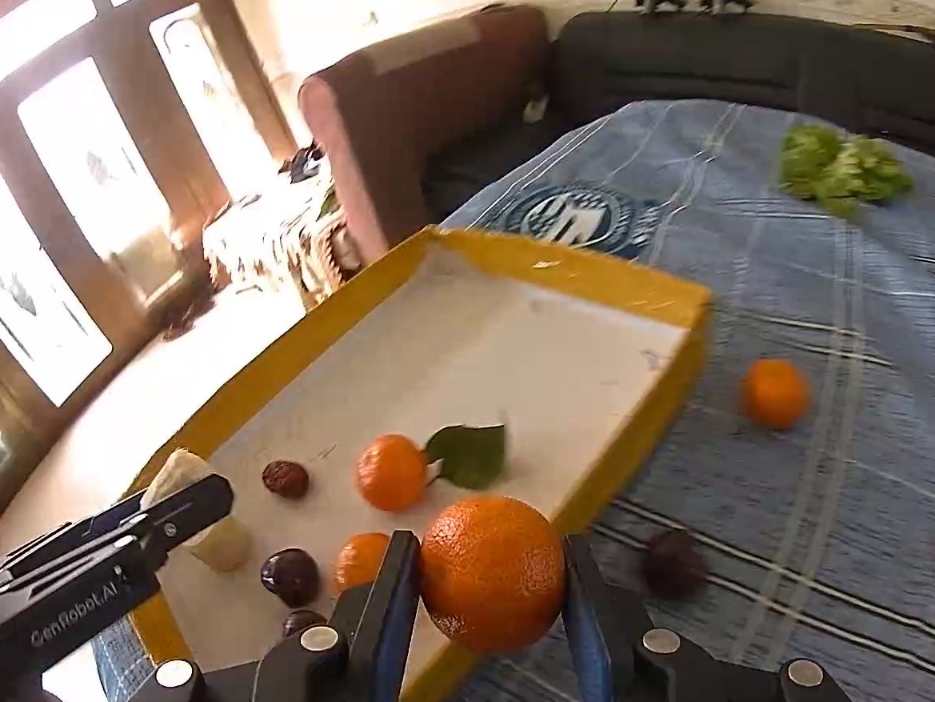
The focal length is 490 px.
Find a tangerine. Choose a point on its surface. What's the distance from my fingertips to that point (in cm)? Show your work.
Where the fingertips would meet: pixel (487, 553), depth ≈ 12.9 cm
Tangerine: pixel (493, 567), depth ≈ 9.6 cm
Forward = object depth − fingertip depth = 9.6 − 12.9 = -3.3 cm
Right of the fingertips ≈ 0.1 cm
Down from the fingertips ≈ -0.6 cm
Distance = √(forward² + right² + down²) = √((-3.3)² + 0.1² + (-0.6)²) = 3.4 cm
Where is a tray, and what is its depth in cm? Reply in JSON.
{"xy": [573, 347], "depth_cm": 28.6}
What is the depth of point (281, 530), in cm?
24.8
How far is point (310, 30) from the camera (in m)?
2.008
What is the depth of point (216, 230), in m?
2.096
